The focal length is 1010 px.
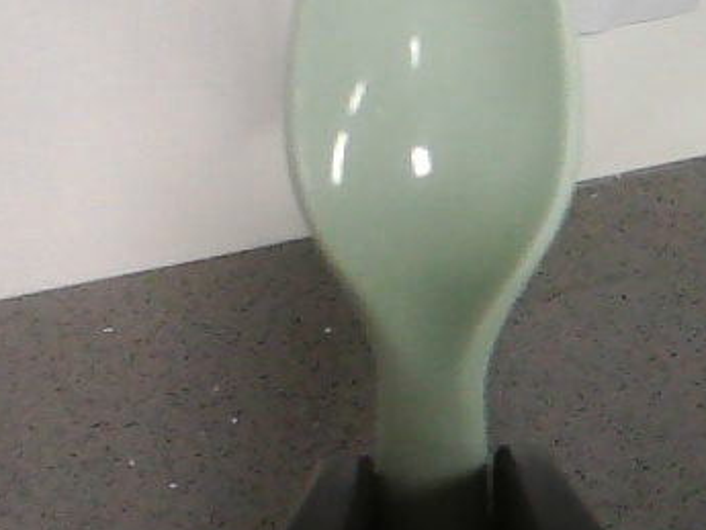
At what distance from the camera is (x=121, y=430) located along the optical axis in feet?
1.669

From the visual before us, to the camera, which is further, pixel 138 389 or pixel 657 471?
pixel 138 389

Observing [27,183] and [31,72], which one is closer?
[31,72]

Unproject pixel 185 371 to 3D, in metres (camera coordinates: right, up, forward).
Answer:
(-0.085, -0.054, 0.527)

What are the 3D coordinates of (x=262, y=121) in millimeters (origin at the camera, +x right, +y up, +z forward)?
(-43, 71, 502)

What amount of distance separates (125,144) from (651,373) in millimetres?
283

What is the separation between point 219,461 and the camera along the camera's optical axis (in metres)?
0.495

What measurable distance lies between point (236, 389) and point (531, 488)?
0.423 meters

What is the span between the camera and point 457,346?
10.8cm

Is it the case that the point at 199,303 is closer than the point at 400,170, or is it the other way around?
the point at 400,170

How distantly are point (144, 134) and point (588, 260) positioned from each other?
0.243 meters

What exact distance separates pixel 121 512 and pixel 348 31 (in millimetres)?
408

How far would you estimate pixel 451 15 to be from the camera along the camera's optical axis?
11.5cm

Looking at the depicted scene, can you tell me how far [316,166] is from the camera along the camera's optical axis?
0.109m

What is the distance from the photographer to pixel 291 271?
561mm

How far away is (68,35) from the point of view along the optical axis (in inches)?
17.45

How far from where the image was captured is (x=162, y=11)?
0.441 metres

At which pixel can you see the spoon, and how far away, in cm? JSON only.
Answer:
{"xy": [434, 166], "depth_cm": 10.6}
